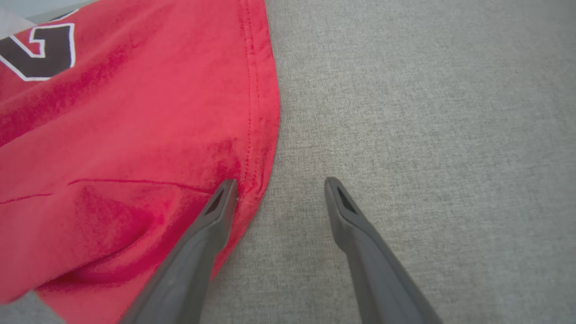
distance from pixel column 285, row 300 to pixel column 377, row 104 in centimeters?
12
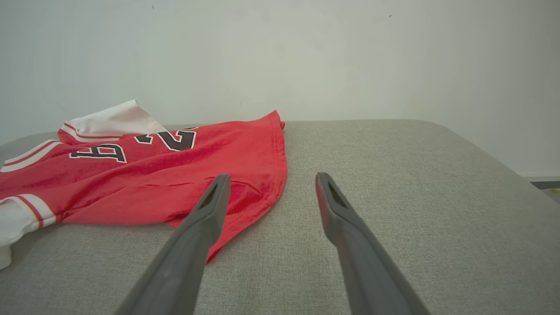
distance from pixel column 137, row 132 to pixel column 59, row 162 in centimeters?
12
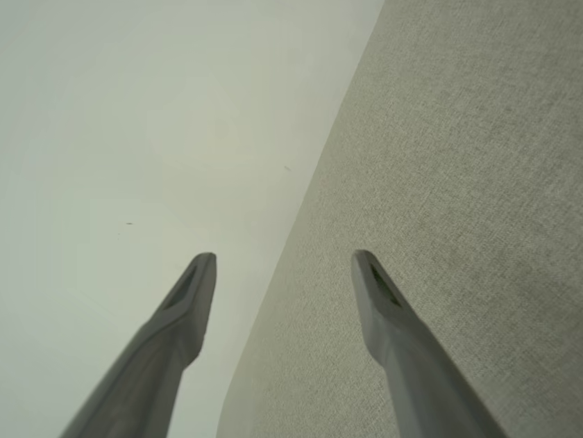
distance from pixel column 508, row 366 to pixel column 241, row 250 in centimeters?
59
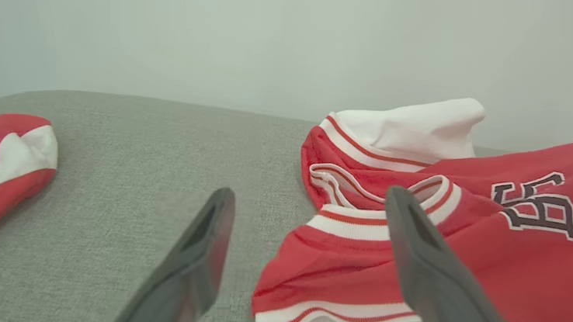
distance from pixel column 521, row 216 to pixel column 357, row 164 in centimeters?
12
